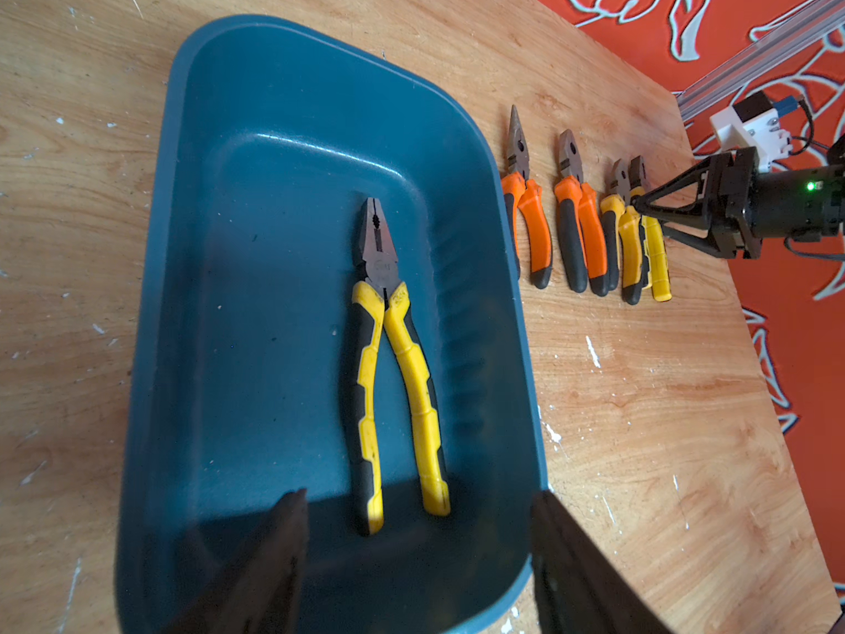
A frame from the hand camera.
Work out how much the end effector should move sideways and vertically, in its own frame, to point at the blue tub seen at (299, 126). Left by 0.067m, up by 0.074m
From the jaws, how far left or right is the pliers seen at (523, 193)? Right by 0.095m
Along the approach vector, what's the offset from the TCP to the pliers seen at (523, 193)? Approx. 0.257m
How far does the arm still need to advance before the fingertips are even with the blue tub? Approx. 0.175m
